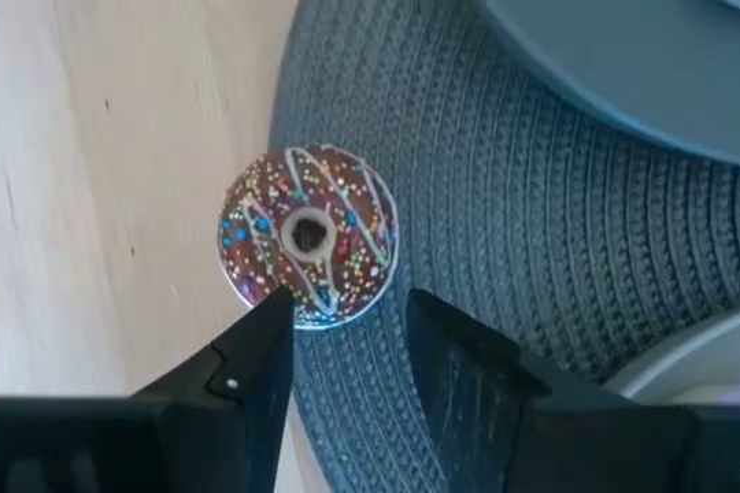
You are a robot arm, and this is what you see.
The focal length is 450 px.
how about the grey plate at column 644, row 60, up or down from the gripper's centerline in the gripper cam?
Answer:
To face the grey plate at column 644, row 60 head-on, the arm should shift in its camera frame up.
In the image from the wrist camera, what shift lines the gripper up on the chocolate donut, in millimetres?
Answer:
To line the gripper up with the chocolate donut, it should move 11 millimeters to the left and 21 millimeters up.
Distance from the jaw tips to the chocolate donut along the approach axis, in millimetres?
Answer:
Along where the gripper points, the separation between its tips and the chocolate donut is 10 millimeters.
Tell me the sideways offset of the grey plate at column 644, row 60 relative to the end effector. [millimetres]
Answer:
Compared with the fingertips, the grey plate at column 644, row 60 sits off to the side by 76 millimeters to the right.
Robot, how far forward along the gripper's axis is the grey plate at column 644, row 60 from your fingertips, in millimetres?
Answer:
Looking down the gripper's axis, the fingertips are behind the grey plate at column 644, row 60 by 29 millimeters.
